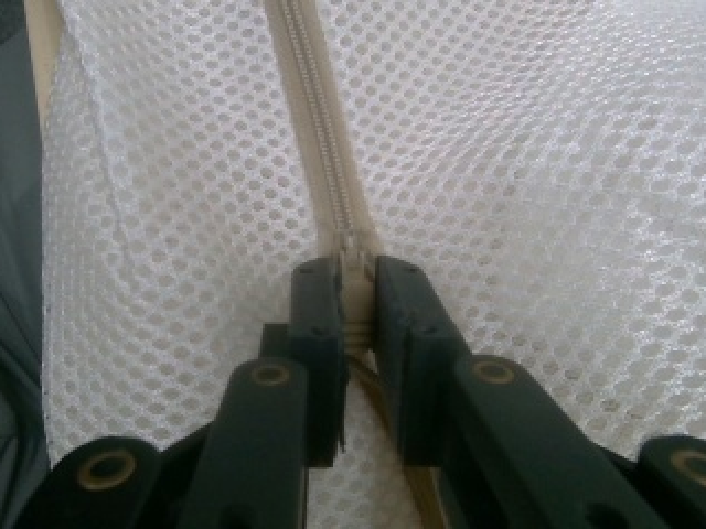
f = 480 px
The estimated depth of the beige zipper at (325, 133) from the camera is 10.4 cm.
Along the camera's viewing axis, the point at (380, 219) is 10.5 cm out.
The estimated depth of the point at (585, 126) from the camera is 11.1 cm.
Seen from the camera, the point at (177, 353) lies at a depth of 8.6 cm.
The camera is separated from the point at (380, 364) by 9.0 cm.
Along the camera's viewing axis, the point at (354, 373) is 9.5 cm out.
Relative to the camera, the point at (78, 371) sits at a depth of 8.6 cm.
From the look of it, the point at (245, 258) is 9.4 cm from the camera.
